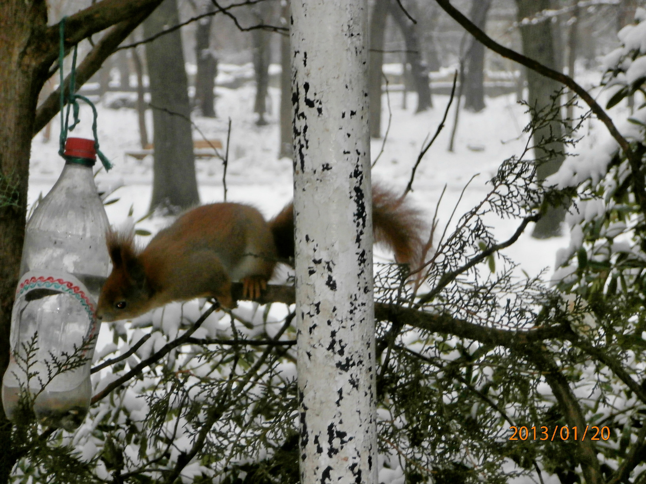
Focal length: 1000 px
Estimate the distance that separates the thin twig at (154, 357) and the green rope at (74, 101). (Unit: cm) Roughly is fine. Leave out the unit.
=> 30
